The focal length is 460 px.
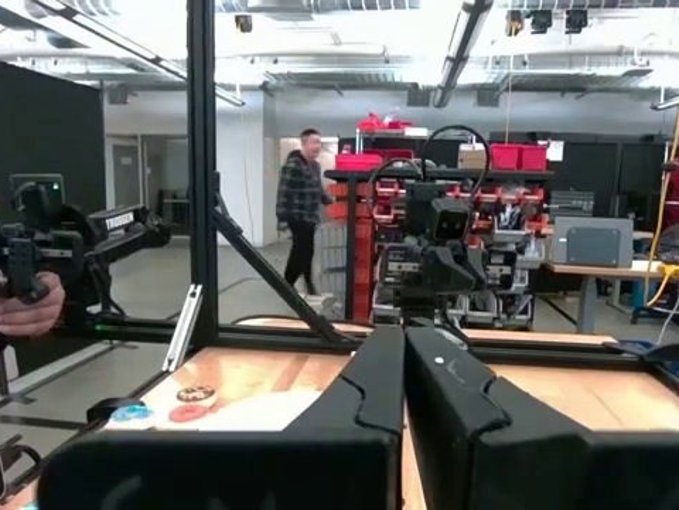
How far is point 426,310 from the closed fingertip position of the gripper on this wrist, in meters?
0.642

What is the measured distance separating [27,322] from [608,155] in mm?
4199

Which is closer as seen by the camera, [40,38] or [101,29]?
[101,29]

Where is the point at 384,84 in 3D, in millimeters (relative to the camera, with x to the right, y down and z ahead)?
(476, -1802, 4823)

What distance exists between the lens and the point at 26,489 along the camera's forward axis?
1.338ft

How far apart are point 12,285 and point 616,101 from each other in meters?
5.352

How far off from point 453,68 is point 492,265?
4.305 meters

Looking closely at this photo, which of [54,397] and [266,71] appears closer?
[54,397]

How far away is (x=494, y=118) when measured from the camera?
4723 millimetres

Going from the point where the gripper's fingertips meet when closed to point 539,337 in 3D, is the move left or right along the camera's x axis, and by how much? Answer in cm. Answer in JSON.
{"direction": "right", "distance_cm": 33.8}

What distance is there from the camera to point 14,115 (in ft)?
8.082

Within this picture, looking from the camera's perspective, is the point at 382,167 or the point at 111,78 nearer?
the point at 382,167

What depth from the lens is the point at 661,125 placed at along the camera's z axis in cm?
446.5

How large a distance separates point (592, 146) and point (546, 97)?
113.5 cm

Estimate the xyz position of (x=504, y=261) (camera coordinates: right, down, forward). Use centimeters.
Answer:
(22.6, 0.9, 61.7)

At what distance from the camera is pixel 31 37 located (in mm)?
4421

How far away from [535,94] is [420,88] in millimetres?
1178

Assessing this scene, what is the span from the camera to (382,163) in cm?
244.6

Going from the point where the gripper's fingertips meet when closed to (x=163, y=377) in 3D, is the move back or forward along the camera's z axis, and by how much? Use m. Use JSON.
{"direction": "forward", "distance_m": 0.543}

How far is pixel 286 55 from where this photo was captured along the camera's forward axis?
4.519 meters

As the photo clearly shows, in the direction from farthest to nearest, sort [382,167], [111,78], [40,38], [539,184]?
[111,78], [40,38], [382,167], [539,184]

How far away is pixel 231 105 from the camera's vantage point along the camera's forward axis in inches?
195.78

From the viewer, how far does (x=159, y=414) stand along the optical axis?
545mm

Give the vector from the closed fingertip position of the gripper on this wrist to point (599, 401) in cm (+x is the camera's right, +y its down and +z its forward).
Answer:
(32.3, 17.2, 47.0)

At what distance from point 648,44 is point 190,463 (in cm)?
512.8

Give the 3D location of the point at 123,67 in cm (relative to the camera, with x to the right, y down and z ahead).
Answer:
(-222.1, -193.3, 479.2)

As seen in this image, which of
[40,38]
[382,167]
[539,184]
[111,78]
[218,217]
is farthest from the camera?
[111,78]
